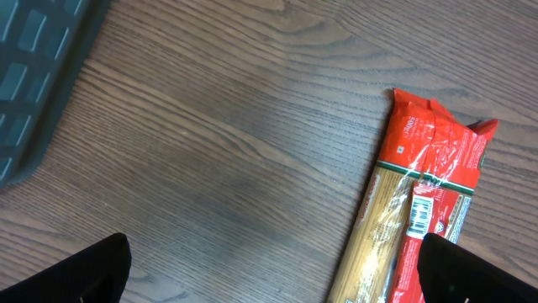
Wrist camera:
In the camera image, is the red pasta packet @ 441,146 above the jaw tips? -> yes
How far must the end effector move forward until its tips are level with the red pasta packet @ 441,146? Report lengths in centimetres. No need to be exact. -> 13 centimetres
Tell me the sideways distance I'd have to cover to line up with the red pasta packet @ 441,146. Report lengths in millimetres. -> 136 millimetres right
